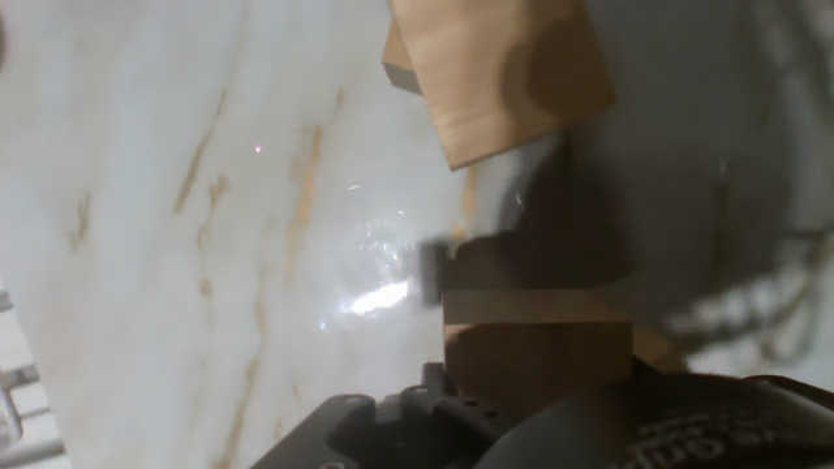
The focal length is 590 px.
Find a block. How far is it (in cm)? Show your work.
Position in the image: (502, 54)
Opposite edges: (420, 86), (589, 21)
Span in pixels = sqrt((589 - 420)^2 + (86 - 21)^2) = 181 px
Actual span ≈ 6.0 cm
Distance = focal length * actual span / span in pixels = 590 * 6.0 / 181 = 19.6 cm
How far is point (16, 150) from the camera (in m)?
0.323
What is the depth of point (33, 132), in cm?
32.2
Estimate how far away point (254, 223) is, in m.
0.324
